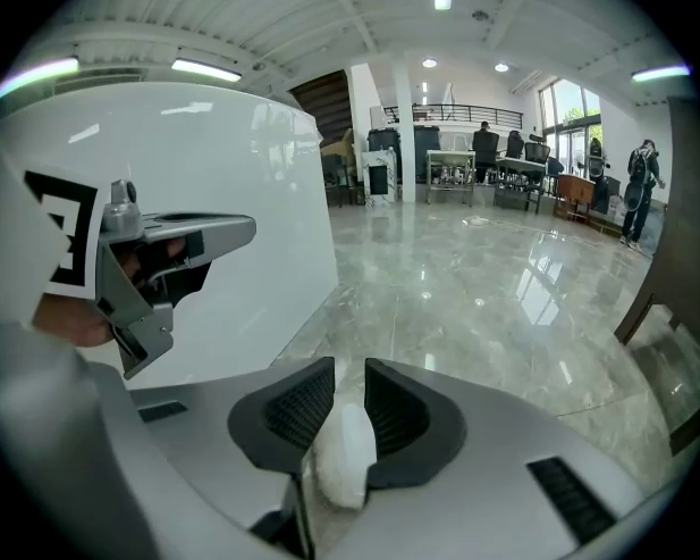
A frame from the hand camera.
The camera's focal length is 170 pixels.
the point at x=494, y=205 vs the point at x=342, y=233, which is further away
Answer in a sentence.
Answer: Comparing the point at x=342, y=233 and the point at x=494, y=205, the more distant object is the point at x=494, y=205.
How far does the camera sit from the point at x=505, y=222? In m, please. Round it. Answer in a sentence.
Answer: The camera depth at the point at x=505, y=222 is 1.4 m.
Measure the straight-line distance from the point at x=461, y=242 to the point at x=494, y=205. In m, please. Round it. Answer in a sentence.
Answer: Taking depth into account, the point at x=461, y=242 and the point at x=494, y=205 are 2.5 m apart.
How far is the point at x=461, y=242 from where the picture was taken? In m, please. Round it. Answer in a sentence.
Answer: The point at x=461, y=242 appears at a camera distance of 0.9 m.
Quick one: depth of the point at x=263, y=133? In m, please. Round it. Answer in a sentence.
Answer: In camera coordinates, the point at x=263, y=133 has a depth of 0.3 m.
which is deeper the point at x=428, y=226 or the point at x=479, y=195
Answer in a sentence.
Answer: Of the point at x=428, y=226 and the point at x=479, y=195, the camera is farther from the point at x=479, y=195.
